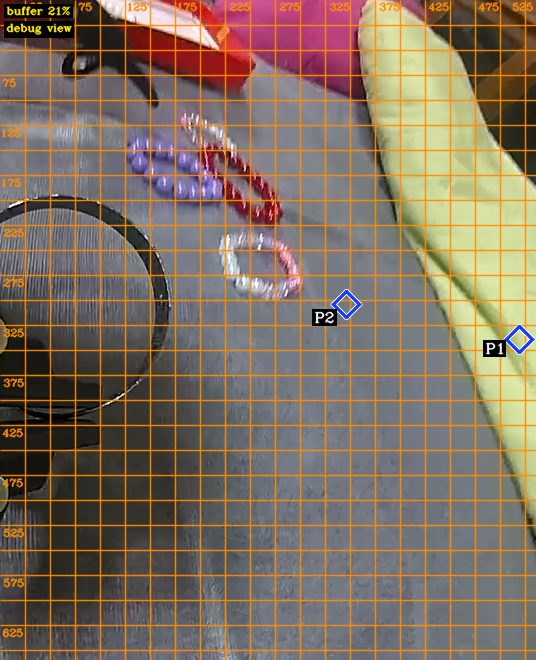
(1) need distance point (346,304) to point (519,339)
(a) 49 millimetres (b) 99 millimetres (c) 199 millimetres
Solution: (c) 199 millimetres
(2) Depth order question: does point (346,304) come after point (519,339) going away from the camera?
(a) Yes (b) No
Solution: (b) No
